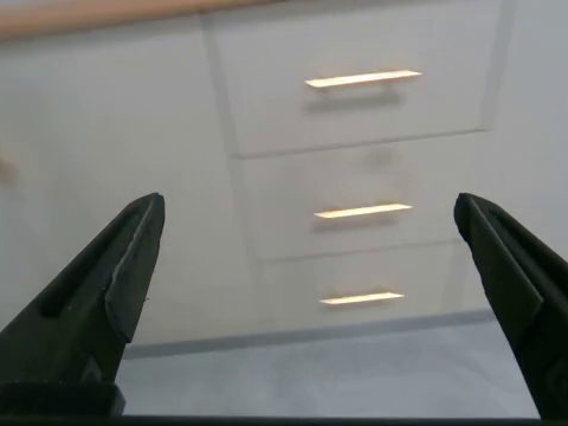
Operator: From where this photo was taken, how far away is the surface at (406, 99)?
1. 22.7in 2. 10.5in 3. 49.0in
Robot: 1. 22.7in
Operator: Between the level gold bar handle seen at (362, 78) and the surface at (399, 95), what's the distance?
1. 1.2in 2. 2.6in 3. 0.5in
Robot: 2. 2.6in
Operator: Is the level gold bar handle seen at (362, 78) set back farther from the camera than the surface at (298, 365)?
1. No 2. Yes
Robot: 1. No
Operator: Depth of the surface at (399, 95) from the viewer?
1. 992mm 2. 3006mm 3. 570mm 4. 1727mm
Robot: 3. 570mm
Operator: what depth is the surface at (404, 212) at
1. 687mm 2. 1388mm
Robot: 1. 687mm
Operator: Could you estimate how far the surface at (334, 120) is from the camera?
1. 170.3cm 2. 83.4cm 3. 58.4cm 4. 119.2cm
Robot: 3. 58.4cm
